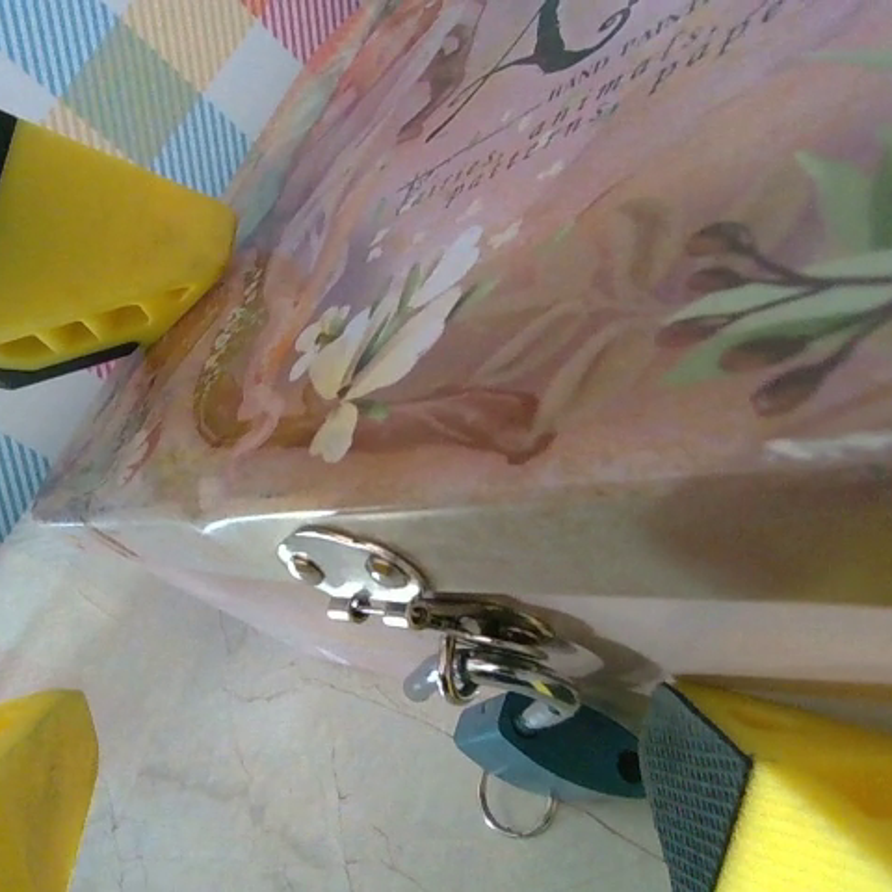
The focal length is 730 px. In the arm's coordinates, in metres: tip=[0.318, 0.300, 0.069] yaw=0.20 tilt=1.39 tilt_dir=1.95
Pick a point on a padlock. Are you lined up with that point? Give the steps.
Padlock: at (552, 753)
Going straight down, the gripper lands at: (611, 853)
Error right in the picture ~ 0.006 m (as if seen from straight overhead; perspective puts the point's pixel left of the landing spot)
Error up in the picture ~ 0.007 m
Picture right, in the arm's axes = (cos(yaw), sin(yaw)) = (cos(0.20), sin(0.20)) = (0.980, 0.199)
Picture up, in the arm's axes = (-sin(yaw), cos(yaw)) = (-0.199, 0.980)
Move = error right * picture right + error up * picture up = 0.006 * (0.980, 0.199) + 0.007 * (-0.199, 0.980) = (0.004, 0.008) m
New position = tip + move = (0.318, 0.300) + (0.004, 0.008) = (0.322, 0.308) m
Length of the move = sqrt(0.004**2 + 0.008**2) = 0.009 m
Lined up (within 0.02 m)? 0.009 < 0.02, so yes
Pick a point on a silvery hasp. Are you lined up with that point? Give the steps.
Silvery hasp: at (357, 567)
Going straight down, the gripper lands at: (611, 853)
Error right in the picture ~ 0.015 m (as if seen from straight overhead; perspective puts the point's pixel left of the landing spot)
Error up in the picture ~ 0.007 m
Picture right, in the arm's axes = (cos(yaw), sin(yaw)) = (cos(0.20), sin(0.20)) = (0.980, 0.199)
Picture up, in the arm's axes = (-sin(yaw), cos(yaw)) = (-0.199, 0.980)
Move = error right * picture right + error up * picture up = 0.015 * (0.980, 0.199) + 0.007 * (-0.199, 0.980) = (0.013, 0.010) m
New position = tip + move = (0.318, 0.300) + (0.013, 0.010) = (0.331, 0.310) m
Length of the move = sqrt(0.013**2 + 0.010**2) = 0.016 m
Lined up (within 0.02 m)? 0.016 < 0.02, so yes
